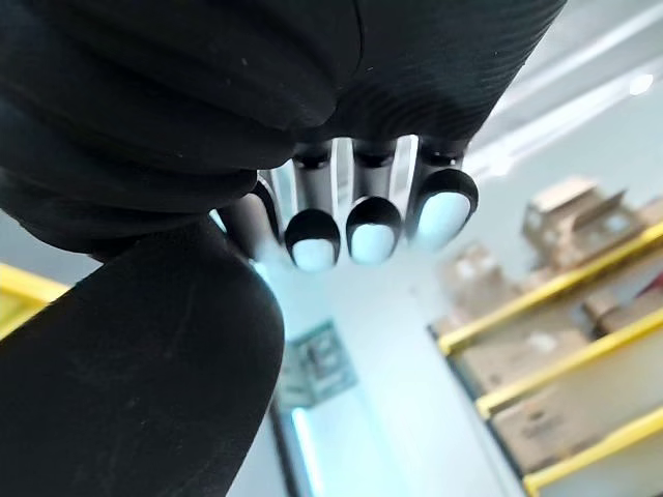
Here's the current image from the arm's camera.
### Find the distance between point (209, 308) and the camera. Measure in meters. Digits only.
0.079

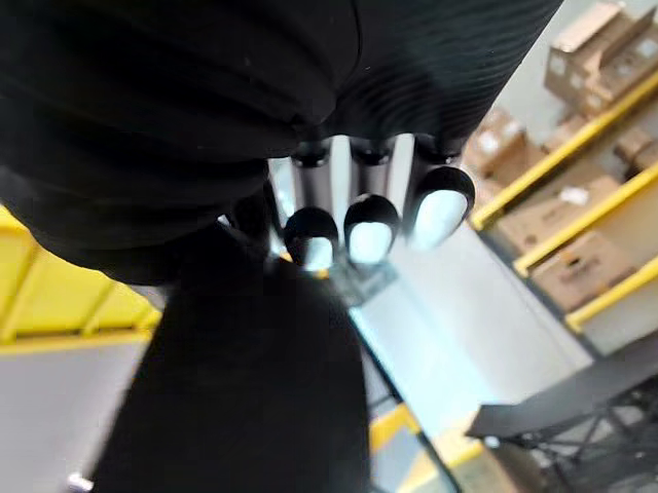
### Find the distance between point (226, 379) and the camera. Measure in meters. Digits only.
0.074

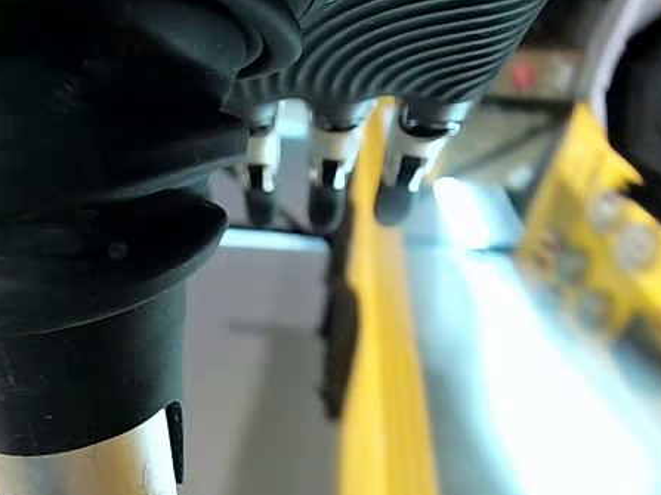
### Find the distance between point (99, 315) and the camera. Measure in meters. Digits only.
0.057

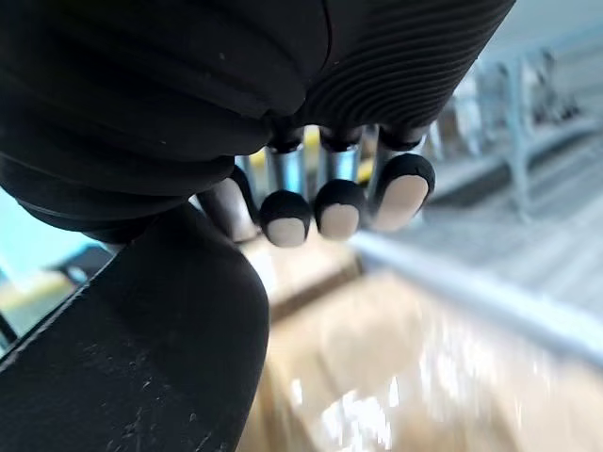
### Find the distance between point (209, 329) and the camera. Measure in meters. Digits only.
0.080

